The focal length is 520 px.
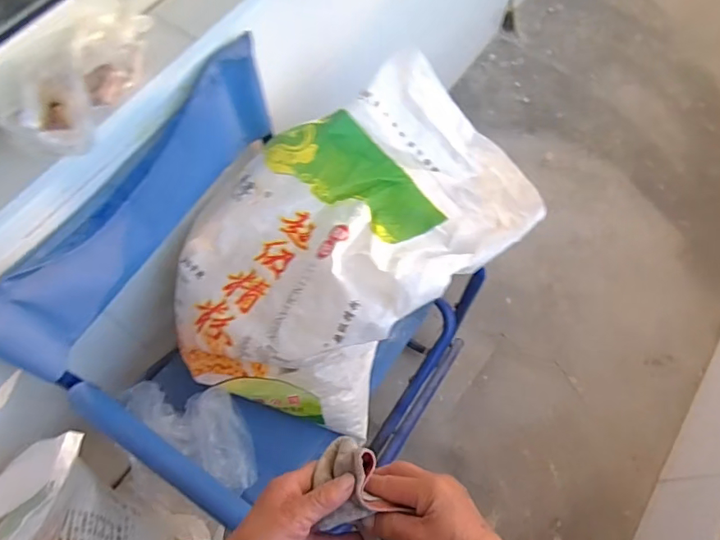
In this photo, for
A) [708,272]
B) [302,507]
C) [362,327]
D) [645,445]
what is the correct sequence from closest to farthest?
[302,507] → [362,327] → [645,445] → [708,272]

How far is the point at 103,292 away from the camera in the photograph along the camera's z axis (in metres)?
0.737

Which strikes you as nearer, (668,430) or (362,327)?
(362,327)

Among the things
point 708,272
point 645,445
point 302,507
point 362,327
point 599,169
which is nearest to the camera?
point 302,507

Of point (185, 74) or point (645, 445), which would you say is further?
point (645, 445)

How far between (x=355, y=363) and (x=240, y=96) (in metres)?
0.452

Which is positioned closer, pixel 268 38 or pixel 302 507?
pixel 302 507

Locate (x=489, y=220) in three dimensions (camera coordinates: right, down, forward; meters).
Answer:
(0.195, -0.072, 0.767)

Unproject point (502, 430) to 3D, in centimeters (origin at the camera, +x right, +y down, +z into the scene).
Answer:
(36.7, 41.4, 128.2)

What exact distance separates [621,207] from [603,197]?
0.061 m

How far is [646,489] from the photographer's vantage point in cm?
119.1

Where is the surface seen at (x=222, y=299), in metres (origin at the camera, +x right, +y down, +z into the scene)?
(-0.203, 0.046, 0.779)

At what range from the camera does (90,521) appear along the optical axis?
0.785m

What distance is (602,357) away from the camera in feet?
4.422

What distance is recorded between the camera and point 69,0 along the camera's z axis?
0.629m

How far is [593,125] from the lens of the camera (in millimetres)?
1731

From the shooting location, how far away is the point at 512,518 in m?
1.206

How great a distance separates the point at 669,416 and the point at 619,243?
511mm

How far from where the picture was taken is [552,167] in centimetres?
161.1

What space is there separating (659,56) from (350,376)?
5.925ft

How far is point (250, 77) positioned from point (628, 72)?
1.568 meters

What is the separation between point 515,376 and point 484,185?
0.715m

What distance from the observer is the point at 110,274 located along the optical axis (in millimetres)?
738
